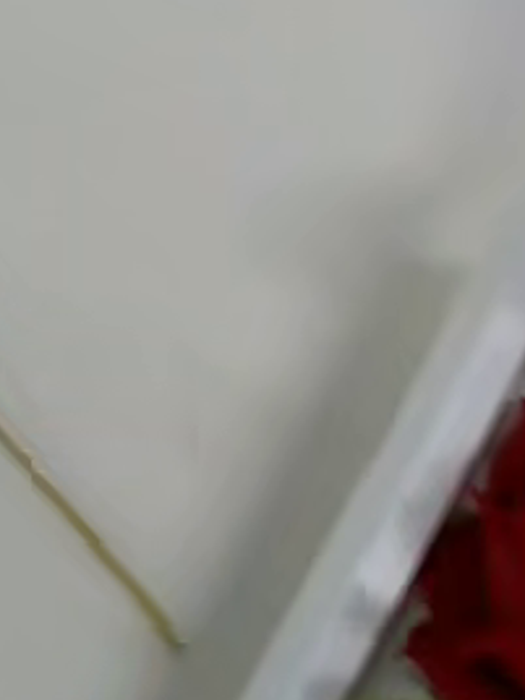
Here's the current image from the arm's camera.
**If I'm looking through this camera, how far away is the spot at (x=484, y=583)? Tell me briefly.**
Around 24.0 cm.

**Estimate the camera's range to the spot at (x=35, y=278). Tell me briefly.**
The depth is 27.6 cm.

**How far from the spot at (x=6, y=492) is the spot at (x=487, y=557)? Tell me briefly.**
Looks like 12.8 cm.

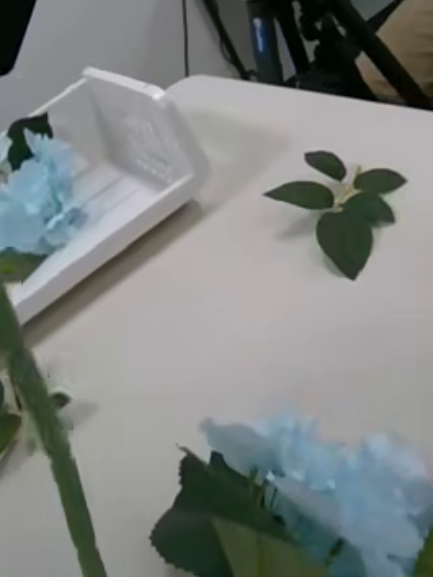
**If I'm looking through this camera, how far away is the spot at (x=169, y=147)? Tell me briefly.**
Around 67.2 cm.

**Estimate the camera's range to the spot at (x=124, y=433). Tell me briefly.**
The depth is 47.2 cm.

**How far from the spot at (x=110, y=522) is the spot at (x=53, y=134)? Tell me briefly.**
Looks like 53.7 cm.

